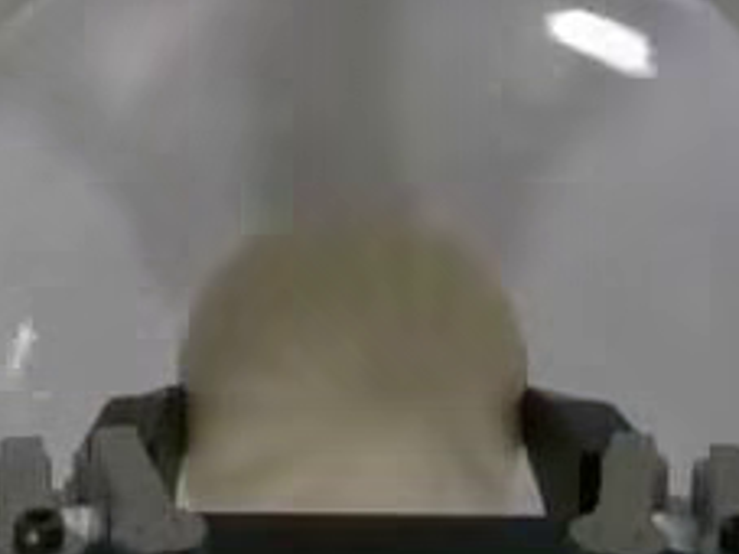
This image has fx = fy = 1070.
- distance camera to the spot at (665,118): 314 mm
- the spot at (242,148) distance from lens: 291 mm
- the spot at (262,216) distance to camera: 296 mm
- viewer distance to the spot at (711,399): 334 mm
- the spot at (542,4) camera range: 299 mm
- sensor-to-spot at (603,223) distance: 320 mm
